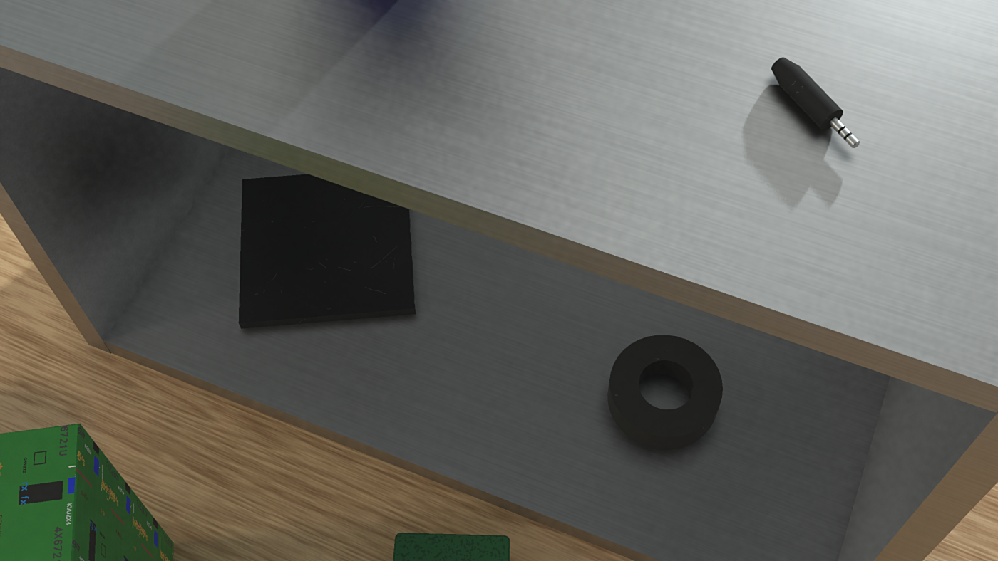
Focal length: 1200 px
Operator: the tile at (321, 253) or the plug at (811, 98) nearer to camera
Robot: The plug.
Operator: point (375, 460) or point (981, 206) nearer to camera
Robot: Point (981, 206).
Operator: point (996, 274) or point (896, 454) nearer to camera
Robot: Point (996, 274).
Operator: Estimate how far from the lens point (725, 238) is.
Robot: 16.8 in.
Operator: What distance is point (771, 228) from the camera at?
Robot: 16.9 in.
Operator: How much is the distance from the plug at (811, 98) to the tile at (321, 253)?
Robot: 15.6 in.
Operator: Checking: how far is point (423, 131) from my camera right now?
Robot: 17.9 in.
